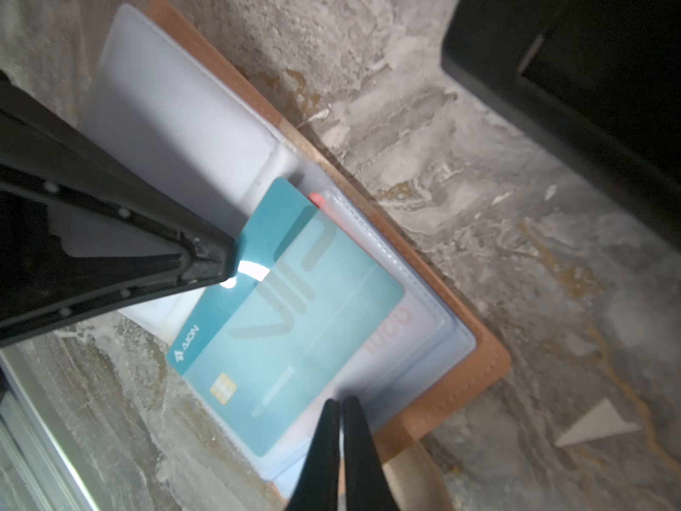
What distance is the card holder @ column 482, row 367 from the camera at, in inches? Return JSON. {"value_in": 3.4}
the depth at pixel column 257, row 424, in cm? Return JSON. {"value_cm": 10.5}
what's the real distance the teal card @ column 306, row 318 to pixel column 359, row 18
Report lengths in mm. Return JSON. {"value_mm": 92}
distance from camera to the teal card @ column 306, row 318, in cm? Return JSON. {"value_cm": 9.6}
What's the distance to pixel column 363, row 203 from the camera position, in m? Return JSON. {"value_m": 0.095}
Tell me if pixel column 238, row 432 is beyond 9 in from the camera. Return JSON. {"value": false}
